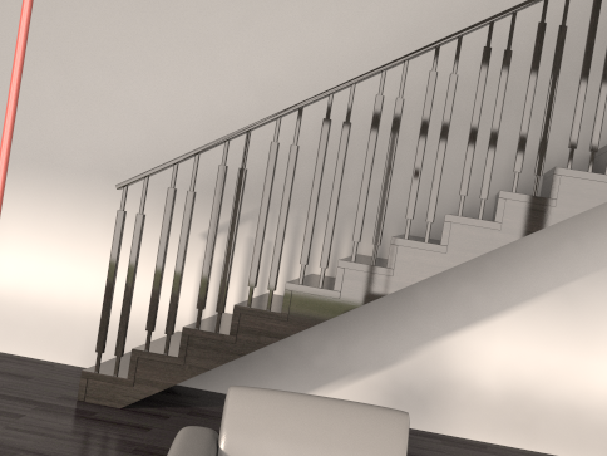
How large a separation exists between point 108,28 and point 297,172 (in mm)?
1602

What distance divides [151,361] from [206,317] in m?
1.01

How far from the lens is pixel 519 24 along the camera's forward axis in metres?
7.07

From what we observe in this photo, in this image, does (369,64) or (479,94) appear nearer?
(479,94)

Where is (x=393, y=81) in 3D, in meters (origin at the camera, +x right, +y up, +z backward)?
(0.58, 0.95, -7.20)

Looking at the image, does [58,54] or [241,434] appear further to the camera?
[58,54]

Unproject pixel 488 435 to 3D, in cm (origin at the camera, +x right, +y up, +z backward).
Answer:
(120, -134, -713)

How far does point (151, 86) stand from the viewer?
7.45 metres

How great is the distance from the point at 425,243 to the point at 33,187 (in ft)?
9.47

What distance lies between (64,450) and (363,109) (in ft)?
9.91

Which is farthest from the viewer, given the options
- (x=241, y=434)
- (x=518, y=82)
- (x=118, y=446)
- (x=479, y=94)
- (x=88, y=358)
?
(x=88, y=358)

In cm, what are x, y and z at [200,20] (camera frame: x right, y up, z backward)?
(-68, 137, -739)

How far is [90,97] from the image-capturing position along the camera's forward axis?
7.51m

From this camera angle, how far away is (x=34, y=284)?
7586mm

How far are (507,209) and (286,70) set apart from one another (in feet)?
6.39

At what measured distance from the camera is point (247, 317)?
20.8 feet

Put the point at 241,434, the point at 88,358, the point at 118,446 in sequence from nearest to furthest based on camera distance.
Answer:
the point at 241,434, the point at 118,446, the point at 88,358

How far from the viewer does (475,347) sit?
7135 mm

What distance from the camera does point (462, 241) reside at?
6.16 meters

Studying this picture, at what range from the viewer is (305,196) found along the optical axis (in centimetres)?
729

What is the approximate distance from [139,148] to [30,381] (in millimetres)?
1686

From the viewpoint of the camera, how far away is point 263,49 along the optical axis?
7329 millimetres
